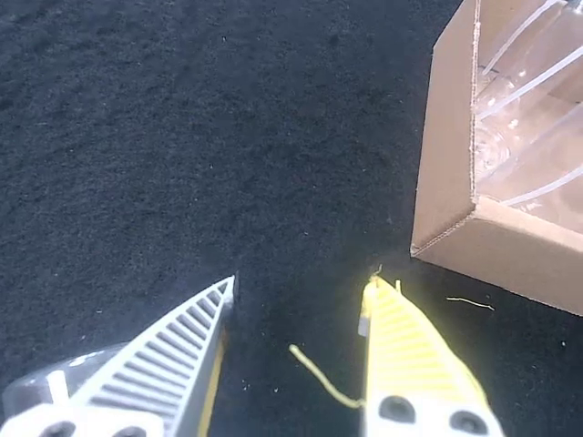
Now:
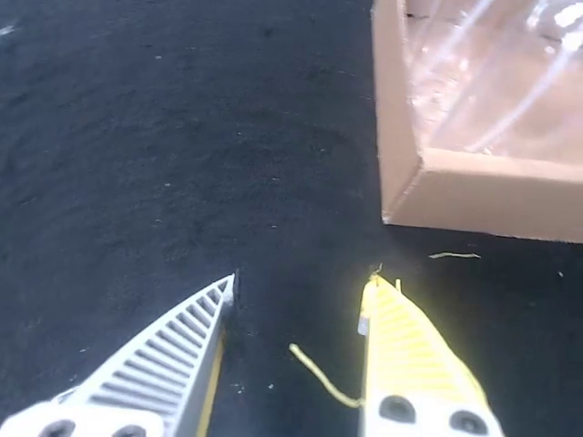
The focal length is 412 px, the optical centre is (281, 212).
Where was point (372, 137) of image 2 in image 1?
[411, 168]
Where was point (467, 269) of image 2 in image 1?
[479, 318]
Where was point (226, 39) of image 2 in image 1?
[289, 37]
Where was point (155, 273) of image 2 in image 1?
[179, 252]
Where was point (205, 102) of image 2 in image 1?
[258, 94]
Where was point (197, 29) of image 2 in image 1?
[263, 20]
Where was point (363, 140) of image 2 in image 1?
[402, 169]
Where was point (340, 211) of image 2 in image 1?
[369, 233]
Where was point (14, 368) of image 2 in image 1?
[18, 316]
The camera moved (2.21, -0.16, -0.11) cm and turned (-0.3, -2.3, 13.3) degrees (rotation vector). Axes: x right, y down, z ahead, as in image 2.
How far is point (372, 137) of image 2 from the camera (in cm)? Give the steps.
In image 1: (411, 168)
Lens distortion: small
With the camera's turn undone = (411, 168) rotated by (0.3, 2.3, -13.3) degrees = (415, 134)
Disparity in x = 415 - 372 = 43 px
Pixels from centre = 415 - 281 = 134 px
Depth = (focal length * move right - pixels from centre * move ahead) / disparity = (412 * 2.21 - 134 * (-0.11)) / 43 = (910.52 - (-14.74)) / 43 = 925.26 / 43 = 21.5 cm
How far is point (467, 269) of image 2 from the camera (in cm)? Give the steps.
In image 1: (479, 318)
Lens distortion: small
With the camera's turn undone = (479, 318) rotated by (0.3, 2.3, -13.3) degrees = (519, 267)
Disparity in x = 519 - 467 = 52 px
Pixels from centre = 519 - 281 = 238 px
Depth = (focal length * move right - pixels from centre * move ahead) / disparity = (412 * 2.21 - 238 * (-0.11)) / 52 = (910.52 - (-26.18)) / 52 = 936.7 / 52 = 18.0 cm
